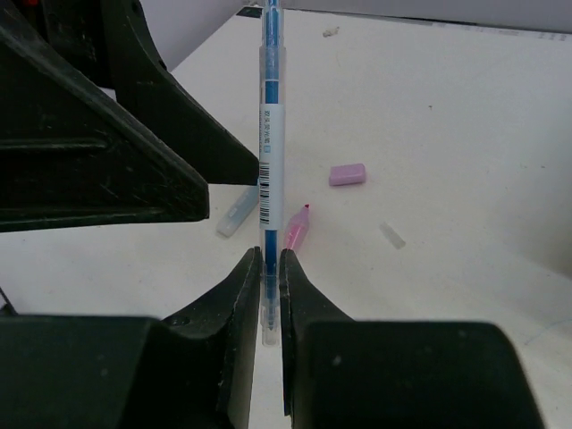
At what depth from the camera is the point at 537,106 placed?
410 mm

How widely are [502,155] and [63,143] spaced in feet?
1.389

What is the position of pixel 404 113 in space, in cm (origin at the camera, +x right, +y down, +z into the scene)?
(15.7, -14.2, 46.3)

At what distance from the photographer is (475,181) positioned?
0.379m

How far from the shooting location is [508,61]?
46.3 centimetres

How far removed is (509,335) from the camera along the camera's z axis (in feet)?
0.961

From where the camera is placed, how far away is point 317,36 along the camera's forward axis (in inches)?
24.46

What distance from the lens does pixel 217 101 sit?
59.6cm

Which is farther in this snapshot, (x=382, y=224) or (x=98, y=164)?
(x=382, y=224)

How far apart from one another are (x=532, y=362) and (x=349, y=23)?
0.578 meters

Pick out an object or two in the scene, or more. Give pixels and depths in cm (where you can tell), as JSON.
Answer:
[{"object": "clear cap", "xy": [392, 234]}, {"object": "pink marker", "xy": [297, 229], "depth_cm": 39.6}, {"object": "pale blue marker", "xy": [237, 214], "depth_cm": 44.0}, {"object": "thin blue pen", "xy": [267, 134], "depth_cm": 13.1}]

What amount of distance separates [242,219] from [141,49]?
0.278 metres

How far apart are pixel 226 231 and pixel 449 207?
0.256m

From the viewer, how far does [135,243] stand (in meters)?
0.471

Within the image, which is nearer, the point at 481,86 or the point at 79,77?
the point at 79,77

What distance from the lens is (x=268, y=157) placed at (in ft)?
0.436

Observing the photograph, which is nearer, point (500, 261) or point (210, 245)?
point (500, 261)

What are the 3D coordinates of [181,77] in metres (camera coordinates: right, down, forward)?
(-0.203, -0.276, 0.675)
